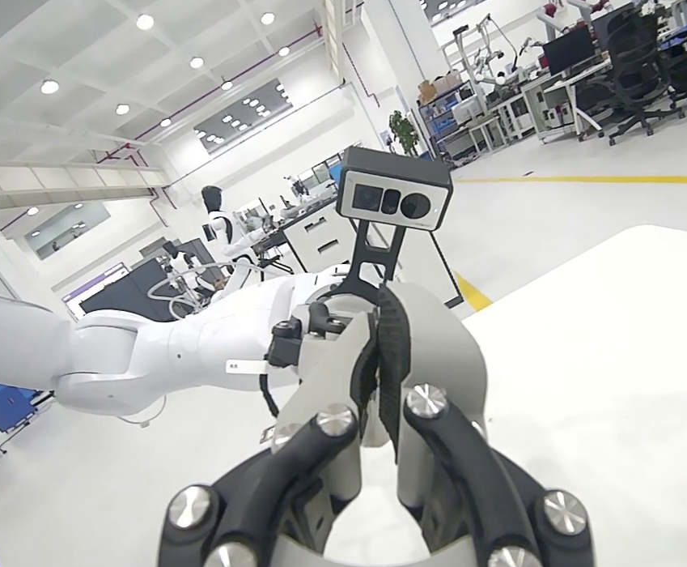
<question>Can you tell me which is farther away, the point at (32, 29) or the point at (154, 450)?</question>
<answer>That would be the point at (32, 29).</answer>
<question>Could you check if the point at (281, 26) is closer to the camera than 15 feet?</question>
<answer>Nope</answer>
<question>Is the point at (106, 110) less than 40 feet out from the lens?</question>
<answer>Yep</answer>
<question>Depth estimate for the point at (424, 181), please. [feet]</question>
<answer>It's roughly 0.7 feet from the lens.</answer>
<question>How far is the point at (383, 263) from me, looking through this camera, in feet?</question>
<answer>Its depth is about 0.9 feet.</answer>
